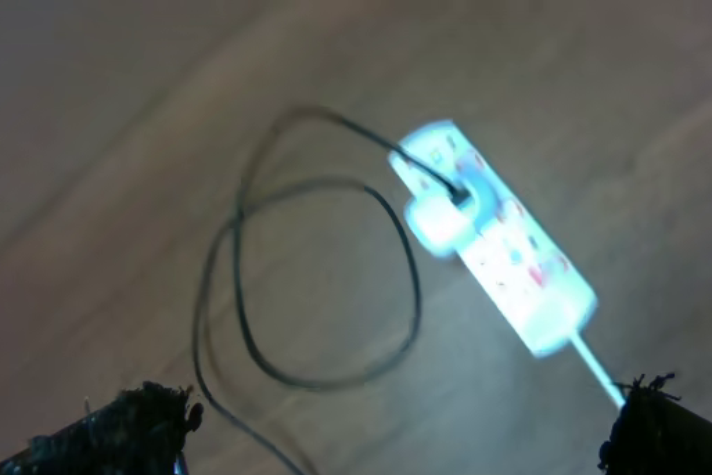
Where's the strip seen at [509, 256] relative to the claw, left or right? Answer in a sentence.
The strip seen at [509, 256] is positioned to the gripper's right.
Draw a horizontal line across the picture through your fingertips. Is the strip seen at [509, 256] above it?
Yes.
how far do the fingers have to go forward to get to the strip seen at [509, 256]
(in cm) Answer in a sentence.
The forward offset of the strip seen at [509, 256] from the gripper's fingertips along the gripper's axis is 24.7 cm.
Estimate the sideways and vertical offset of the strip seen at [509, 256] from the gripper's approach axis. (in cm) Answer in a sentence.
To line the gripper up with the strip seen at [509, 256] in its own frame, it should move 8.0 cm to the right and 8.4 cm down.
